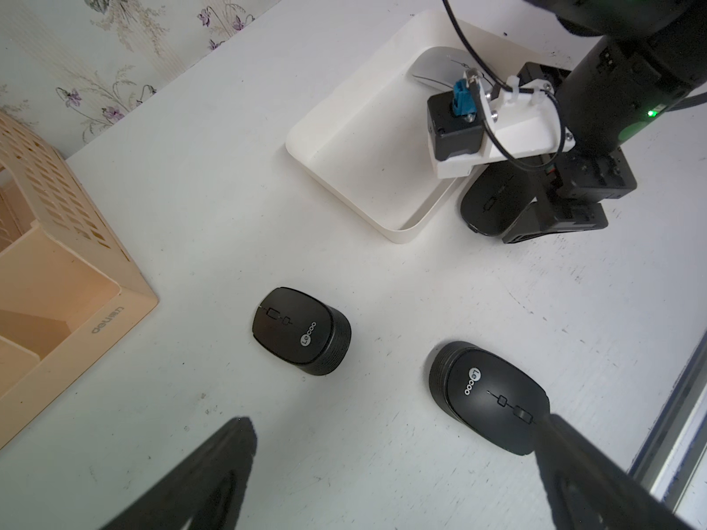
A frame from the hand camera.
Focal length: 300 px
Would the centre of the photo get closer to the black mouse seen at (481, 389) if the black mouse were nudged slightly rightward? no
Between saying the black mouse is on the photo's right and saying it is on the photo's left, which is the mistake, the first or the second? the second
